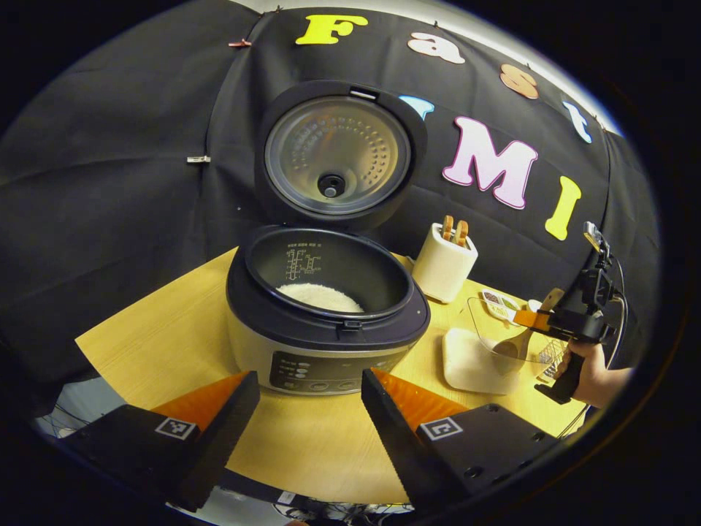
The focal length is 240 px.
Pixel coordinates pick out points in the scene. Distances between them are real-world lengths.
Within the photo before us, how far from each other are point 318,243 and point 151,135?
2.412 ft

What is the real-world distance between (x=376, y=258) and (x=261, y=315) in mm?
207

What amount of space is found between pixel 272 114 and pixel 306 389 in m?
0.363

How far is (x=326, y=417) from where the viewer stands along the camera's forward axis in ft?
0.722

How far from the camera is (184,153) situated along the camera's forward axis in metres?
0.617

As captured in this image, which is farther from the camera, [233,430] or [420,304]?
[420,304]

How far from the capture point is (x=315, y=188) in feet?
1.078

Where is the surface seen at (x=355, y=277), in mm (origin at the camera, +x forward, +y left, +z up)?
(371, -8, -26)

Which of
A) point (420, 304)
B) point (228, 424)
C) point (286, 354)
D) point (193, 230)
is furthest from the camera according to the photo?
point (193, 230)

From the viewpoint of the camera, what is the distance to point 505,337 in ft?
1.548

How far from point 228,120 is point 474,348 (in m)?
1.155

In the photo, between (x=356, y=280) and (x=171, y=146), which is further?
(x=171, y=146)

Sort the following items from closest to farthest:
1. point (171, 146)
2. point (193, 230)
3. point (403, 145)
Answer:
point (403, 145)
point (171, 146)
point (193, 230)

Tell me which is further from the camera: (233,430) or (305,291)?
(305,291)

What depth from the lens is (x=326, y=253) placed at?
37.0 centimetres

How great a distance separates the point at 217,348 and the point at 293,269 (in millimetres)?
184

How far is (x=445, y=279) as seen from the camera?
51.7cm

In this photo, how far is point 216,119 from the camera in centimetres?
66.2

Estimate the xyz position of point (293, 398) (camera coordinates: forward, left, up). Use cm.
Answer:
(23.5, 6.3, -18.9)

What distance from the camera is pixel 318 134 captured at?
264mm

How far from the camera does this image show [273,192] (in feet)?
1.003

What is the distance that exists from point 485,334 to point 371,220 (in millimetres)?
405

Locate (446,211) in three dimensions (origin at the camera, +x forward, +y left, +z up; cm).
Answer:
(74.7, -33.9, 20.0)
